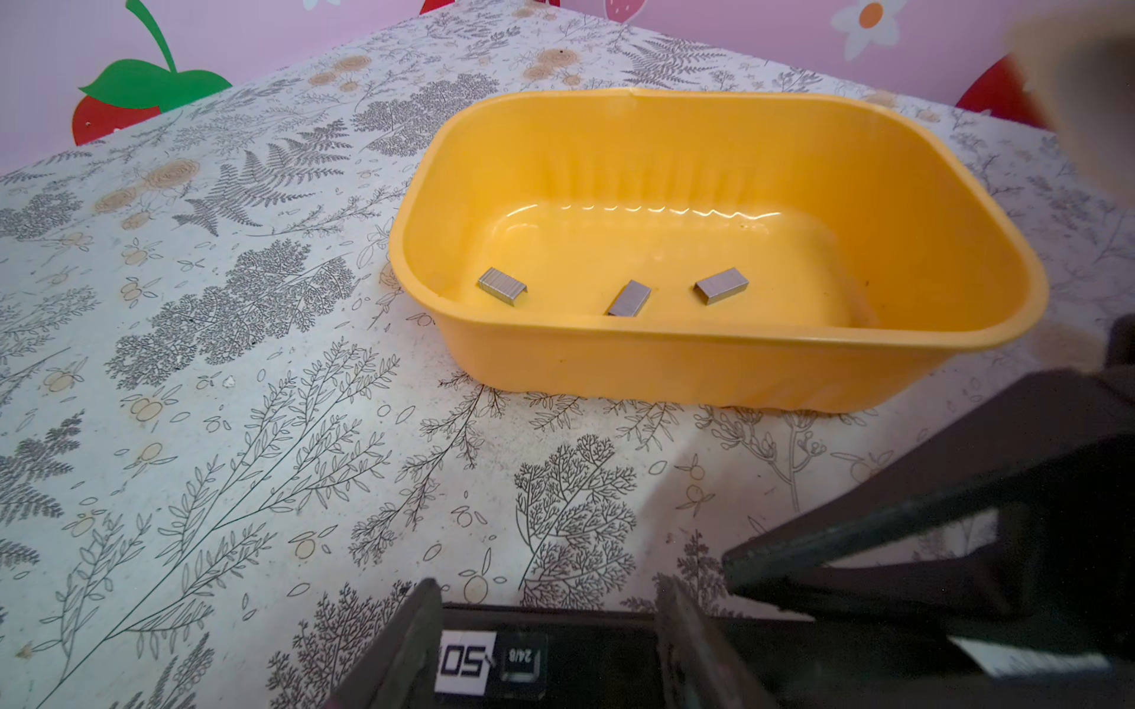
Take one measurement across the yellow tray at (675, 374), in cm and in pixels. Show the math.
Physical span ≈ 16.4 cm
Opposite edges: (710, 405), (729, 92)
Span in the image = sqrt((729 - 710)^2 + (405 - 92)^2) = 314 px
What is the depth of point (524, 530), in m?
0.162
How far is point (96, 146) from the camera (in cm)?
34.7
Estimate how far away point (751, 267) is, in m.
0.234
